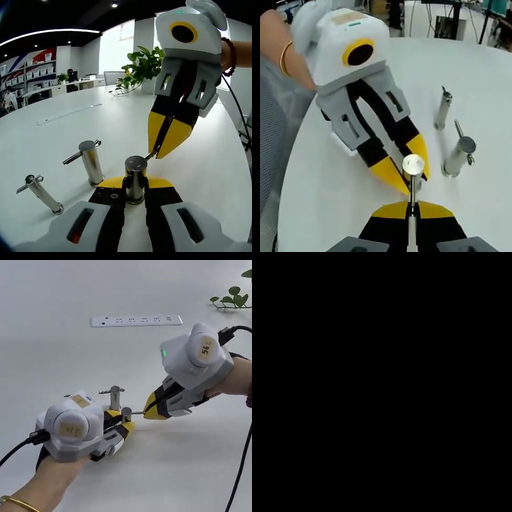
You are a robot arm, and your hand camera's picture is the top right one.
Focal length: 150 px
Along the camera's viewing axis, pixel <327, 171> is 7.6 in out.
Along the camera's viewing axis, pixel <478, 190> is 6.0 in out.
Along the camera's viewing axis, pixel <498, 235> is 4.3 in out.
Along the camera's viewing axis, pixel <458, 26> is 59.7 in out.
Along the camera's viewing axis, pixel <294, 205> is 6.4 in out.
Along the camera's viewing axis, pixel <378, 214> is 3.3 in out.
